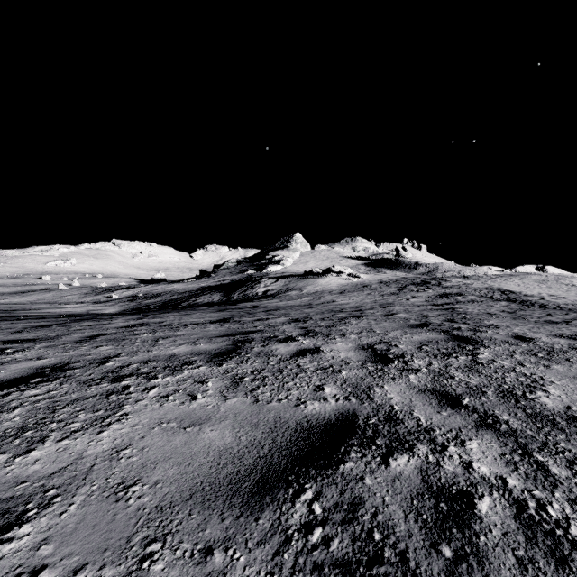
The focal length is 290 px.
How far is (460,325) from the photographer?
6.95 m

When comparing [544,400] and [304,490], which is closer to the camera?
[304,490]

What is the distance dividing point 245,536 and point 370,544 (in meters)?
0.49

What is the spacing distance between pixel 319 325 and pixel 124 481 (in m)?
5.76

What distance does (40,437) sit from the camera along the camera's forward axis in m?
1.86

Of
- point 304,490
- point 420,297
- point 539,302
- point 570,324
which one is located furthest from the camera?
point 420,297

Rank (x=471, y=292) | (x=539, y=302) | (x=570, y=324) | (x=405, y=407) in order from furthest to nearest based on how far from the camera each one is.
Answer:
(x=471, y=292), (x=539, y=302), (x=570, y=324), (x=405, y=407)

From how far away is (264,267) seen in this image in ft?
192

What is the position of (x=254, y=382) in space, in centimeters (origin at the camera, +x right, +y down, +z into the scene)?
(-34, 95, 291)

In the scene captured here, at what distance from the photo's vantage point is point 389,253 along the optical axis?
7981cm

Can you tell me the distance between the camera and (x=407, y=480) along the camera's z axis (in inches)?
59.1

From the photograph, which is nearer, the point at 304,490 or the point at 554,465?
the point at 304,490

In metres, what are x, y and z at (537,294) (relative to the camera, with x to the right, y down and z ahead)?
(17.25, 0.41, 19.97)

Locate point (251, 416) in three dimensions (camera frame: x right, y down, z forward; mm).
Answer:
(-276, 970, 2178)

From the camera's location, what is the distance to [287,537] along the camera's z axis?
1.16 metres

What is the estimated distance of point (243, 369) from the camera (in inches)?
132

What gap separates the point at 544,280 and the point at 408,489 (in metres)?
38.1

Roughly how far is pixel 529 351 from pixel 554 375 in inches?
50.5

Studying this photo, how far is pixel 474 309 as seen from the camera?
39.1 feet

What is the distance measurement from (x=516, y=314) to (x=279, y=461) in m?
11.7

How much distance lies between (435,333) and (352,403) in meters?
4.11

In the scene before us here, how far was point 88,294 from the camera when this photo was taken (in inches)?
1759

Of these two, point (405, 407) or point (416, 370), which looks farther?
point (416, 370)
